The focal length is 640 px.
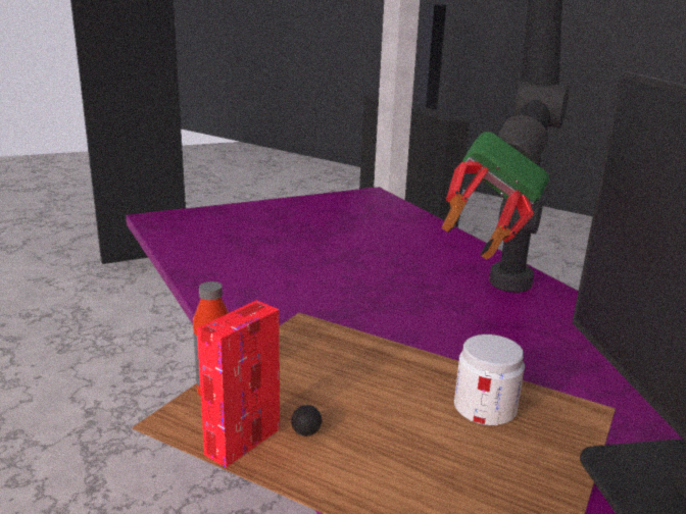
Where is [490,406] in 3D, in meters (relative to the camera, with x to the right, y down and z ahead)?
(0.197, 0.199, 0.846)

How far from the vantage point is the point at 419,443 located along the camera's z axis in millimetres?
828

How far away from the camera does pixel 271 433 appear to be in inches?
32.84

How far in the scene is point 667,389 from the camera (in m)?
0.74

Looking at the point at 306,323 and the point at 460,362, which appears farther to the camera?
the point at 306,323

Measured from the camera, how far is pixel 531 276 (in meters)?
1.26

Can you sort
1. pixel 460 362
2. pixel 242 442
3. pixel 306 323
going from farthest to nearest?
pixel 306 323 → pixel 460 362 → pixel 242 442

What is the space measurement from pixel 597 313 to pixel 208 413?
0.55 metres

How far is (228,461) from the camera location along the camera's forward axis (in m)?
0.78

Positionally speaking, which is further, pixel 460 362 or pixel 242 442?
pixel 460 362

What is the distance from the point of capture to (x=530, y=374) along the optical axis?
989mm

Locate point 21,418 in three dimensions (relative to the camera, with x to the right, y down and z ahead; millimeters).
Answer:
(-931, 471, 1932)

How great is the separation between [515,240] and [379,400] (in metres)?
0.50

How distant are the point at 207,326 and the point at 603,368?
25.32 inches

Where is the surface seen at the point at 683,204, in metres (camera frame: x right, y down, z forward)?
(0.387, -0.060, 0.709)

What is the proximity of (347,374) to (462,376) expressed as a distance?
0.629 feet

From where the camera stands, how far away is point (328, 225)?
1.59m

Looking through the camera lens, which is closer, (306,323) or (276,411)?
(276,411)

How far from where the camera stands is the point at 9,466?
1745mm

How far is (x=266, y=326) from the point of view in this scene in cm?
77.0

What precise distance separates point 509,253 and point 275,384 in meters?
0.63

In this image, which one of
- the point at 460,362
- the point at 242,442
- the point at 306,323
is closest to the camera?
the point at 242,442

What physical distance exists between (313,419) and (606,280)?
0.44 m
